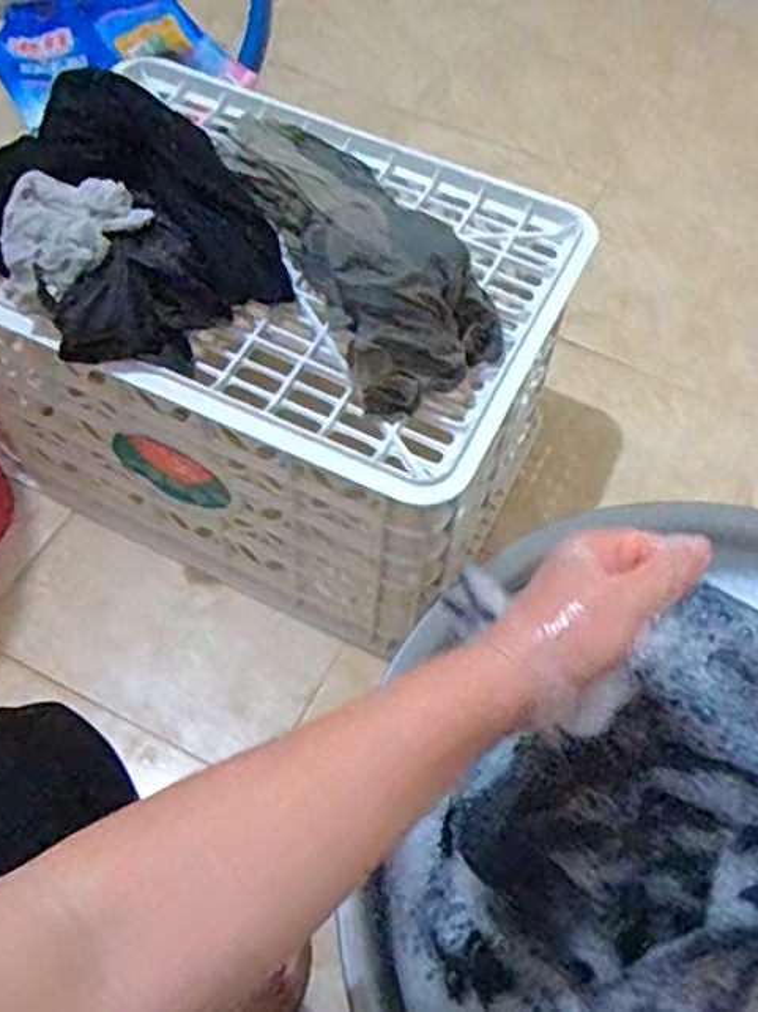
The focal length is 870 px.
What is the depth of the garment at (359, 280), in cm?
65.3
